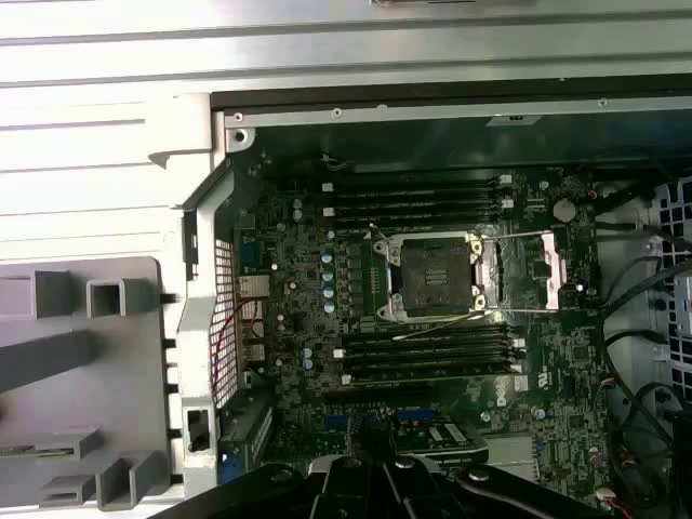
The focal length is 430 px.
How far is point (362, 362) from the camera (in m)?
0.357
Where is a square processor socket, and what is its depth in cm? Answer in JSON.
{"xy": [436, 264], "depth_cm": 36.2}
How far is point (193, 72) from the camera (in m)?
0.384
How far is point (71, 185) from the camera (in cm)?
38.0
